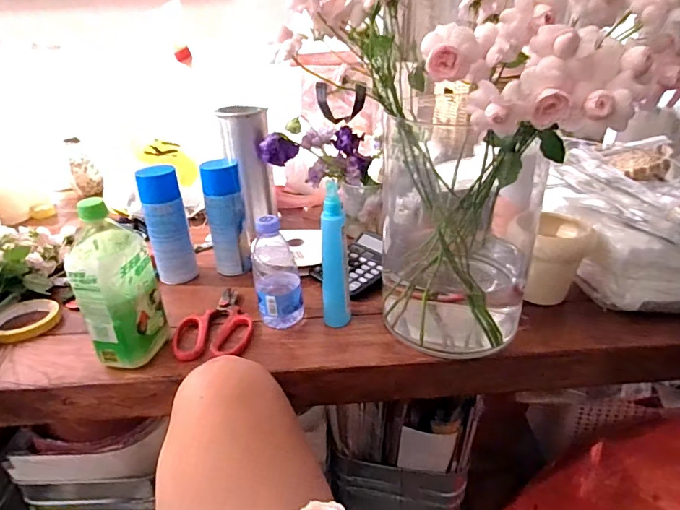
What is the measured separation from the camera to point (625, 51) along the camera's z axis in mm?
325

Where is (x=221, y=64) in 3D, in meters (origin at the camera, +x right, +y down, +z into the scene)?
(-0.440, -0.706, 1.685)

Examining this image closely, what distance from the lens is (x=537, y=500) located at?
1.051m

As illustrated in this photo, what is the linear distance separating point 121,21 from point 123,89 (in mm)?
244

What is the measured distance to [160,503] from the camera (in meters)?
0.467

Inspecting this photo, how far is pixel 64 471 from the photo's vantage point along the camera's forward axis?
0.844 metres

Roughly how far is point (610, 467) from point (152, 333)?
948 millimetres

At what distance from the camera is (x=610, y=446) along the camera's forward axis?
104.7 centimetres

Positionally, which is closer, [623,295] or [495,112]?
[495,112]

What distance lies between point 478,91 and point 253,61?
1.541 m

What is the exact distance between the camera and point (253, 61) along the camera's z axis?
5.558 ft

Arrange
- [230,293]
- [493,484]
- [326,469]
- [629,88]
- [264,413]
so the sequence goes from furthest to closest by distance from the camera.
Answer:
[493,484] → [326,469] → [230,293] → [264,413] → [629,88]

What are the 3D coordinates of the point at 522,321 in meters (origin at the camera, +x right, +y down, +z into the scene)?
(0.262, 0.095, 0.657)

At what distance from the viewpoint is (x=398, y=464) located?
0.835m

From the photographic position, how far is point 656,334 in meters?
0.637

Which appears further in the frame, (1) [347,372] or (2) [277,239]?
(2) [277,239]

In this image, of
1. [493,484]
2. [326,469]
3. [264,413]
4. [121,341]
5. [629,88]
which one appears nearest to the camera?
[629,88]

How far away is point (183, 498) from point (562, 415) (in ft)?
3.429

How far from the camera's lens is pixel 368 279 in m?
0.737

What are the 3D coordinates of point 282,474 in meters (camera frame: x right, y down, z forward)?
(-0.059, 0.225, 0.467)

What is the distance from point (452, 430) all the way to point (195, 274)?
0.520 m

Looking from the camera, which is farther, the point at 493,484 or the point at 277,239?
the point at 493,484

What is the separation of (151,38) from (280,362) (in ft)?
4.963
